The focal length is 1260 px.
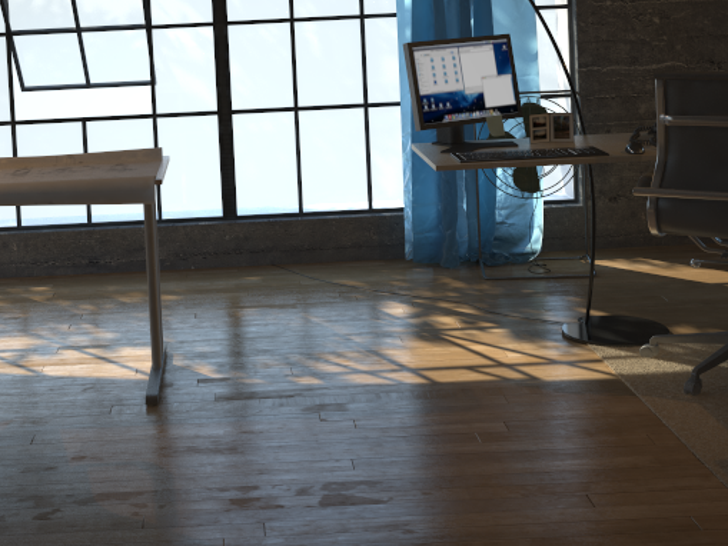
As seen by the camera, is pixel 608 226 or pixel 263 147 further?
pixel 263 147

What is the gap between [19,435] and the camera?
13.0 ft

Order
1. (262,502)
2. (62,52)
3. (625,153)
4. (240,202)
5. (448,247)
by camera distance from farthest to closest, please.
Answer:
1. (62,52)
2. (240,202)
3. (448,247)
4. (625,153)
5. (262,502)

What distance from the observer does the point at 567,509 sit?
3425 millimetres

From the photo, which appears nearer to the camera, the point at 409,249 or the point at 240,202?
the point at 409,249

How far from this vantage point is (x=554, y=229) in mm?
6216

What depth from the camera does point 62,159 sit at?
14.7 ft

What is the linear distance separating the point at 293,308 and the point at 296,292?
0.85 ft

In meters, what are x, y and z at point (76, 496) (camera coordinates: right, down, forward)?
(-0.78, 0.60, 3.52)

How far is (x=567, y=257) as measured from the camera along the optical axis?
6.06 meters

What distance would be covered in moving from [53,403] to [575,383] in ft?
5.64

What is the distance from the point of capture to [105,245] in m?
6.01

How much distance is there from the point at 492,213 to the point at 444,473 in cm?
248

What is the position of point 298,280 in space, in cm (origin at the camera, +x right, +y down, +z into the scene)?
(-30, 3, 579)

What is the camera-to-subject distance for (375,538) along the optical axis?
10.7ft

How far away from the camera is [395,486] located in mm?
3570

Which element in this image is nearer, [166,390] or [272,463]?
[272,463]

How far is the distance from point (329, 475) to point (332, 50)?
14080 mm

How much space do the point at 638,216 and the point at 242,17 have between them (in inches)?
496

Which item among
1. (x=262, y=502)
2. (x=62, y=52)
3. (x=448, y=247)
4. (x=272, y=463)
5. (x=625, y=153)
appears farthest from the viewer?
(x=62, y=52)

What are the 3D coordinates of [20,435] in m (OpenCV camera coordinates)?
(-1.06, 0.50, 3.97)

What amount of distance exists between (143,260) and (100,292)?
1.36ft

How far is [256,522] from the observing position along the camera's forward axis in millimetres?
3361
